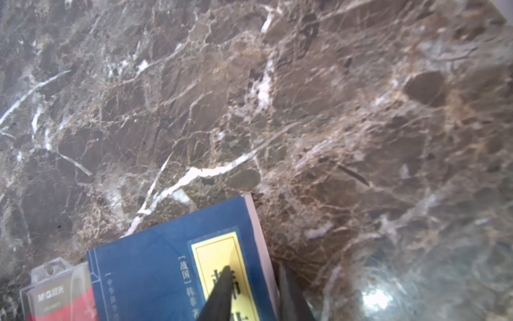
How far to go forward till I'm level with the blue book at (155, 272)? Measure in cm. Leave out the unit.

0.9

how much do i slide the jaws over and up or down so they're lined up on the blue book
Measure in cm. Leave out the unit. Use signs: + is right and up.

-6.0, -2.0

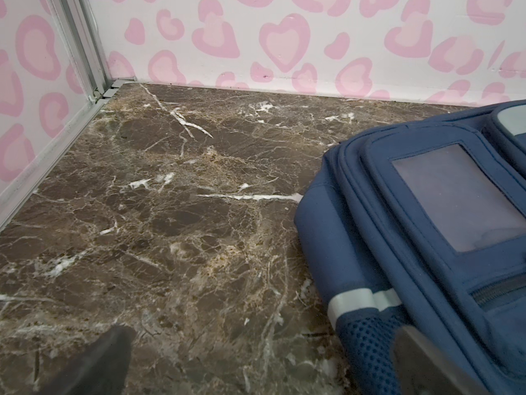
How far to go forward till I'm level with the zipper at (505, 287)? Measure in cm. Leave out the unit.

5.6

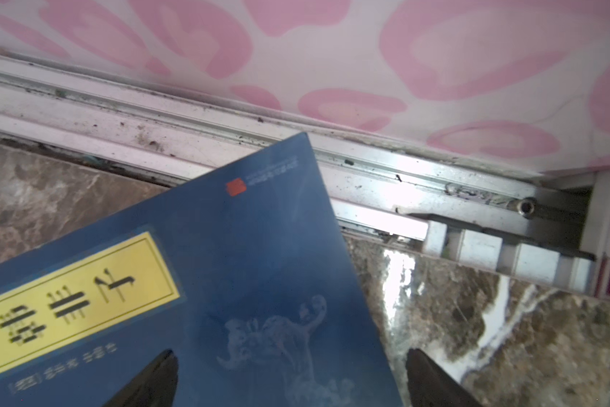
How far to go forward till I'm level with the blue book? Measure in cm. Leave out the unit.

2.1

